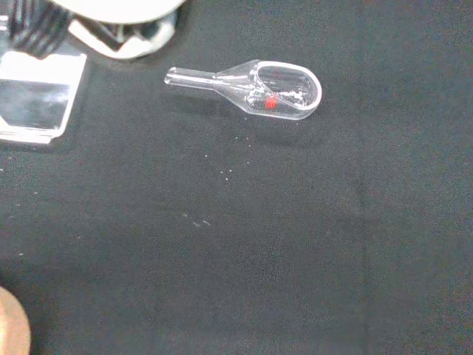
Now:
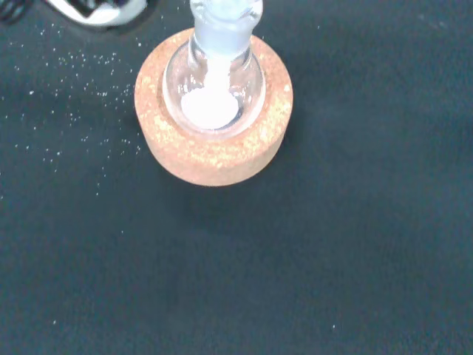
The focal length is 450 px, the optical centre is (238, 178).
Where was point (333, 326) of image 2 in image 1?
out of view
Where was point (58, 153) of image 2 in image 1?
out of view
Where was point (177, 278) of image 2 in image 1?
out of view
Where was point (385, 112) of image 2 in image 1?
[128, 332]
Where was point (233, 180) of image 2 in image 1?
out of view
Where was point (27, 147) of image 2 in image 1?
out of view
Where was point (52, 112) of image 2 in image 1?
out of view
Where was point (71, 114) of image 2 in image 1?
out of view
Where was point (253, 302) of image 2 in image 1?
out of view
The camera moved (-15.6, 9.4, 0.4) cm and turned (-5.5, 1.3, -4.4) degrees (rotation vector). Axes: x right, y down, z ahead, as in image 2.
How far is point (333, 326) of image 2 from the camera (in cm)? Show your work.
Match in image 1: out of view, so can't triangulate
Estimated depth ≈ 21.9 cm
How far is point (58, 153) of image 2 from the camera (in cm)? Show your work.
Match in image 1: out of view, so can't triangulate
Estimated depth ≈ 24.1 cm
